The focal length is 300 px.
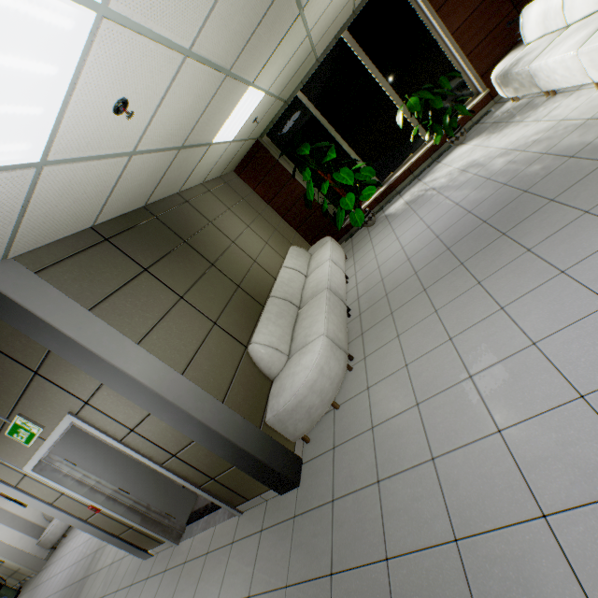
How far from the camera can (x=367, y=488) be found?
2.43m

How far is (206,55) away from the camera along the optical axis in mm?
2646

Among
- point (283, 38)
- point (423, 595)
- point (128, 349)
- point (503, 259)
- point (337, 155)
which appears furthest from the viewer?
point (337, 155)

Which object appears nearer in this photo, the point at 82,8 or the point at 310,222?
the point at 82,8

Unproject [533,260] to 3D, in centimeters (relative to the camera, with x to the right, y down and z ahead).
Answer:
(212, -35, 270)

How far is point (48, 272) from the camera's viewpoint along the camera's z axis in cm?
260

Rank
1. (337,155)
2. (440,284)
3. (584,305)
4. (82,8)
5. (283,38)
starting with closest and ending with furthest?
(82,8) < (584,305) < (440,284) < (283,38) < (337,155)

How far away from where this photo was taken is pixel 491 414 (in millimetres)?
2078

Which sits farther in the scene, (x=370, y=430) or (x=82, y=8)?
(x=370, y=430)

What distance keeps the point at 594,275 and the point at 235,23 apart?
358 cm

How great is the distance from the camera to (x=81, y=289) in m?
2.73

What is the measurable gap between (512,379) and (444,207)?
11.4ft

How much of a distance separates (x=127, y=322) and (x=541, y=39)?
7.12 m

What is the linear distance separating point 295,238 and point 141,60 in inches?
229

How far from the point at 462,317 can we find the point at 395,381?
901 millimetres

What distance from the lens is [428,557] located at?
180 cm

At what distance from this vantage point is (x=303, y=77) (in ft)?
20.9

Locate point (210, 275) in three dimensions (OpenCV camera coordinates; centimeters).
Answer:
(-125, -34, 423)

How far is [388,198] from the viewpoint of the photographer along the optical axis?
24.4 ft

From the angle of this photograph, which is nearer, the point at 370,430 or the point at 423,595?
the point at 423,595

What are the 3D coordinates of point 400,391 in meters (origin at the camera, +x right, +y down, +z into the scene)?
(0.97, 0.89, 2.86)

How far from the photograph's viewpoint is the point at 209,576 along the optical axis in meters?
3.17

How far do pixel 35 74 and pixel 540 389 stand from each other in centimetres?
338
